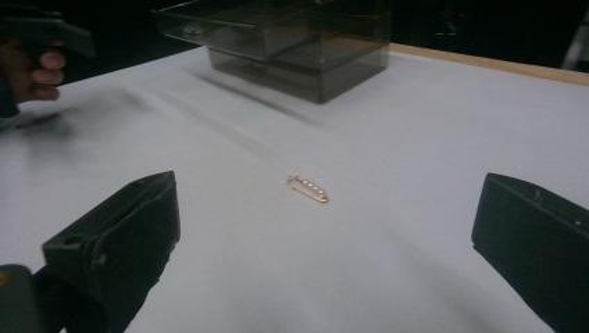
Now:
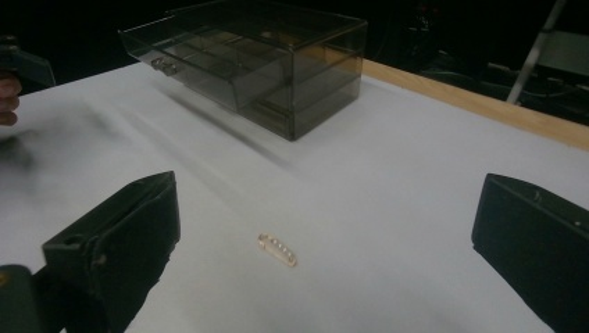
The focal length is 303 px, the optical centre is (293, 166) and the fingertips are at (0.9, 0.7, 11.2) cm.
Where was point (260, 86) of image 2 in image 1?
[287, 38]
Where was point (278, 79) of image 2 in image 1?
[305, 36]
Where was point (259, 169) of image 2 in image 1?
[286, 127]
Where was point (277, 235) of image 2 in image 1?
[307, 177]
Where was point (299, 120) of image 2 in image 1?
[327, 83]
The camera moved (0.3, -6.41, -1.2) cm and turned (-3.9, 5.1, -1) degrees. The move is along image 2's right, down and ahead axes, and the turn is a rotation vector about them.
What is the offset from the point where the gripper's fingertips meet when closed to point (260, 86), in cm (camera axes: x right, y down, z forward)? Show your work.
Same point in image 1: (287, 38)
Lens distortion: small
Corrected for the turn = (287, 38) rotated by (3.9, -5.1, 1) degrees = (262, 12)
Parallax in y = 12 - 86 = -74 px
Pixels from centre = 12 - 166 = -154 px
Depth = (focal length * move down - pixels from centre * move ahead) / parallax = (303 * (-6.41) - (-154) * (-1.2)) / (-74) = (-1942.23 - 184.8) / (-74) = -2127.03 / (-74) = 28.7 cm
Right of the camera = (x - centre x) * depth / focal length = (260 - 293) * 28.7 / 303 = -3.1 cm
Down from the camera = (y - centre y) * depth / focal length = (86 - 166) * 28.7 / 303 = -7.6 cm
Offset = (right, down, depth) - fingertips = (-3.1, -7.6, 28.7) - (0.9, 0.7, 11.2) = (-4.0, -8.3, 17.5) cm
If I closed now, would that point be between the fingertips? no
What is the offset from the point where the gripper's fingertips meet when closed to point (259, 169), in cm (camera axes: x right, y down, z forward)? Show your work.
Same point in image 1: (286, 127)
Lens distortion: small
Corrected for the turn = (286, 127) rotated by (3.9, -5.1, 1) degrees = (260, 105)
Parallax in y = 105 - 169 = -64 px
Pixels from centre = 105 - 166 = -61 px
Depth = (focal length * move down - pixels from centre * move ahead) / parallax = (303 * (-6.41) - (-61) * (-1.2)) / (-64) = (-1942.23 - 73.2) / (-64) = -2015.43 / (-64) = 31.5 cm
Right of the camera = (x - centre x) * depth / focal length = (259 - 293) * 31.5 / 303 = -3.5 cm
Down from the camera = (y - centre y) * depth / focal length = (169 - 166) * 31.5 / 303 = 0.3 cm
Offset = (right, down, depth) - fingertips = (-3.5, 0.3, 31.5) - (0.9, 0.7, 11.2) = (-4.4, -0.4, 20.3) cm
If I closed now, would that point be between the fingertips? no
